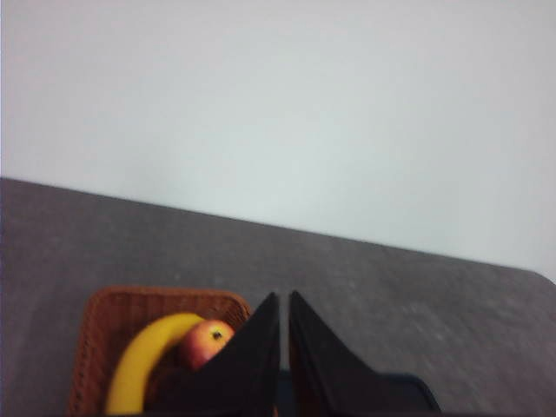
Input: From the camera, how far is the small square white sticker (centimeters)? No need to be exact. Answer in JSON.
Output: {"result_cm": null}
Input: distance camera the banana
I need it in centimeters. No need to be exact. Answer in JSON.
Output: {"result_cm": 43}
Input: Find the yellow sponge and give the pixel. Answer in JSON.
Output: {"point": null}
